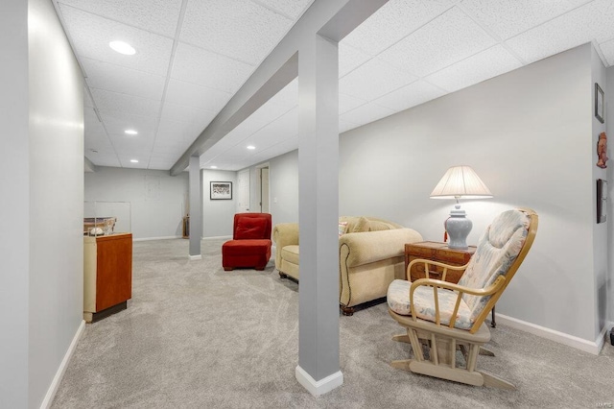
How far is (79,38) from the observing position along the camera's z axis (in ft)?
6.49

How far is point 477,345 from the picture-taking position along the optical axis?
1566 mm

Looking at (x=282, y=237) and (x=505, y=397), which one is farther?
(x=282, y=237)

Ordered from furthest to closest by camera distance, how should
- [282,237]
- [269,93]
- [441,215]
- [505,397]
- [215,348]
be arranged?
[282,237] > [441,215] > [269,93] > [215,348] > [505,397]

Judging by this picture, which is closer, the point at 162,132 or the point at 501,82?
the point at 501,82

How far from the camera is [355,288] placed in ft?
8.70

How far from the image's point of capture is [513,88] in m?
2.47

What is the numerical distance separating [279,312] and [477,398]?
5.77ft

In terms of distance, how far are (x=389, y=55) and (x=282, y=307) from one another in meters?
2.66

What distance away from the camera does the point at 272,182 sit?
699cm

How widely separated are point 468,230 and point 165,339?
2883 mm

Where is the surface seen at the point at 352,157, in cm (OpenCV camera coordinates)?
(76, -78, 436)

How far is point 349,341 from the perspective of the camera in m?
2.13

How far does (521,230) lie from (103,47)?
323cm

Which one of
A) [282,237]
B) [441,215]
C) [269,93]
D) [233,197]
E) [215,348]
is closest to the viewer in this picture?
[215,348]

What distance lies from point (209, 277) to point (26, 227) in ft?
10.0

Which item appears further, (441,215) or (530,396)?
(441,215)

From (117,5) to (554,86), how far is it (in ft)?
11.0

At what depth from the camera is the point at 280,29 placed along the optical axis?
1.88 metres

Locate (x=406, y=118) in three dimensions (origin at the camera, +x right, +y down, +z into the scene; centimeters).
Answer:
(132, -114, 347)

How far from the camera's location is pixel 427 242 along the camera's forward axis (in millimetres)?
2928

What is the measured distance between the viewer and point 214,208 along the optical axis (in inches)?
356

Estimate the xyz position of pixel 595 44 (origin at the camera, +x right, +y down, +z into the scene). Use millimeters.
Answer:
(2271, -1258, 2059)
